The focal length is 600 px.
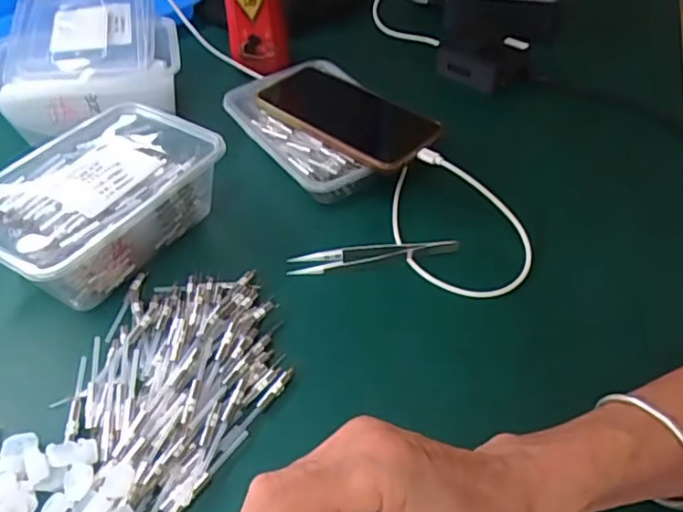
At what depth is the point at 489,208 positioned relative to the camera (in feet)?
1.528

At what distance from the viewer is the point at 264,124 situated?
543 mm

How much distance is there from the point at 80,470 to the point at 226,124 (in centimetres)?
32.6

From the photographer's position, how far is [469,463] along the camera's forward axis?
0.238m

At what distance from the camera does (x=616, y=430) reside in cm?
27.3

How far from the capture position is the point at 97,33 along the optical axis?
0.586 meters

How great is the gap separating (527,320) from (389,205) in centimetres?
14.8

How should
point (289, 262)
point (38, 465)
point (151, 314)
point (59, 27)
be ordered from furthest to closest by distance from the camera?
point (59, 27) → point (289, 262) → point (151, 314) → point (38, 465)

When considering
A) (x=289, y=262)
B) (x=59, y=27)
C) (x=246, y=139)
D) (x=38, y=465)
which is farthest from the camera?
(x=59, y=27)

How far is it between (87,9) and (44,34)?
0.164 ft

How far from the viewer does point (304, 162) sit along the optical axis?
496mm

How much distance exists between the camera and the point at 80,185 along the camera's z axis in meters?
0.435

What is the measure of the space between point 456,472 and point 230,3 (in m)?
0.528

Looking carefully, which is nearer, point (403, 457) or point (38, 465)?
point (403, 457)

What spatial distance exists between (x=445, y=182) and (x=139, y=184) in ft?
0.762

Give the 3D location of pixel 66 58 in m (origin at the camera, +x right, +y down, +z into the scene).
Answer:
(-0.256, -0.183, 0.563)

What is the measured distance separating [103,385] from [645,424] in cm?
30.5

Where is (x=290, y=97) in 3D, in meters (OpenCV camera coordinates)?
(-0.050, -0.156, 0.588)

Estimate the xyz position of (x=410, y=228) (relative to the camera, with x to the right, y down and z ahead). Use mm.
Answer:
(55, -22, 472)

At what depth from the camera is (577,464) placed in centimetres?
25.3

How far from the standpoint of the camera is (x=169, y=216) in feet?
1.483

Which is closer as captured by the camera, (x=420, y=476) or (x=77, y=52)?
(x=420, y=476)

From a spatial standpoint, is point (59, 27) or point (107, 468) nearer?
point (107, 468)
